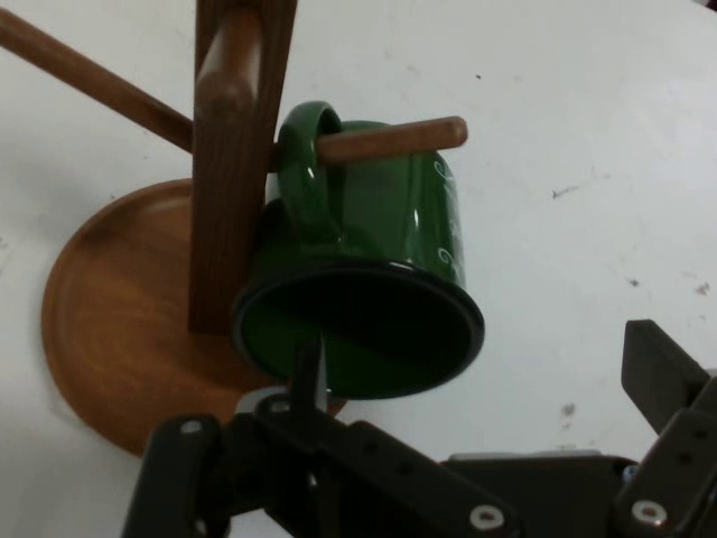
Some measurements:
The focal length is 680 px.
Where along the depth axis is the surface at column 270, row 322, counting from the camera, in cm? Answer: Looks like 25.9cm.
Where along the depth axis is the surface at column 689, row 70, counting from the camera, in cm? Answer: Looks like 52.5cm.
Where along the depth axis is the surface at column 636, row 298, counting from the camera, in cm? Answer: Looks like 39.8cm.
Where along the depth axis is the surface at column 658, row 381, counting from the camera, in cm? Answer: Looks like 16.3cm.
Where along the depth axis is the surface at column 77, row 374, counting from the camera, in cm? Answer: Looks like 28.4cm.
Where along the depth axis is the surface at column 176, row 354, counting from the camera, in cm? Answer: Looks like 30.1cm.
